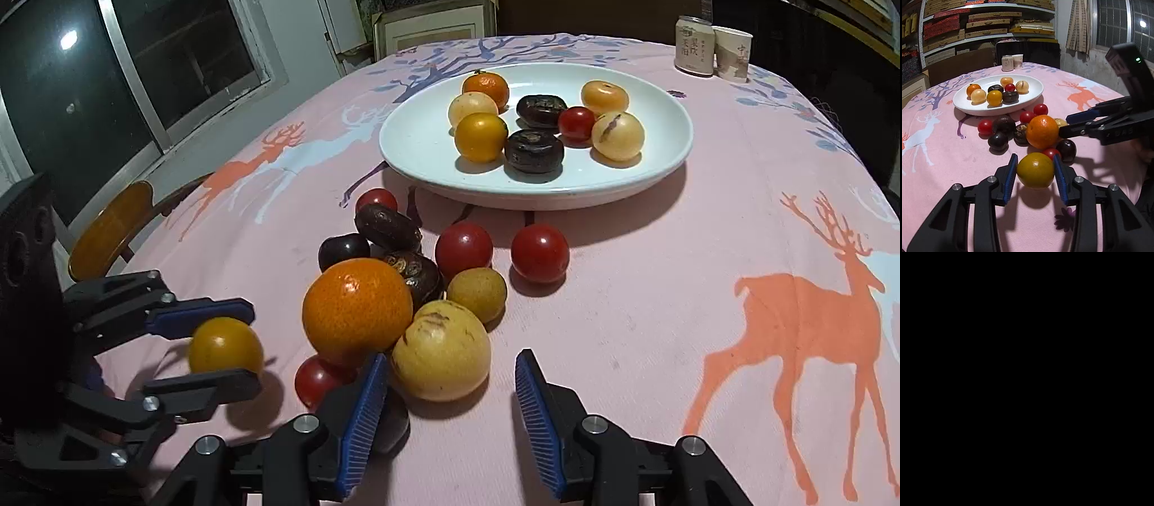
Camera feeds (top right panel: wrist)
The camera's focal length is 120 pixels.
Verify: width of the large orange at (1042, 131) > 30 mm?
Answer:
Yes.
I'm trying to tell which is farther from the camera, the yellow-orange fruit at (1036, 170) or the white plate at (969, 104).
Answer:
The white plate.
